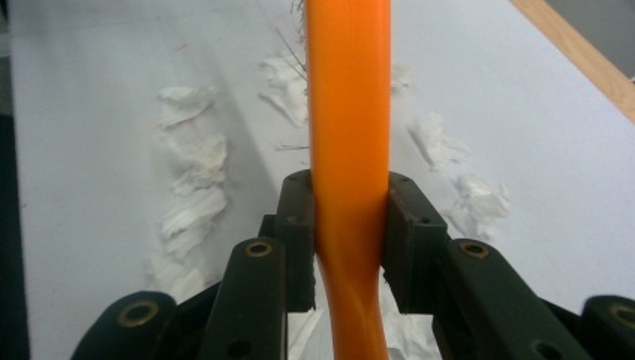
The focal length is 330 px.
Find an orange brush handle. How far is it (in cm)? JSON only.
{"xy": [346, 23], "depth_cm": 7.9}
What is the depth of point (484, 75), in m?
0.31
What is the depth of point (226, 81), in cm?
25.8
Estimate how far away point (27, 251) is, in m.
0.18
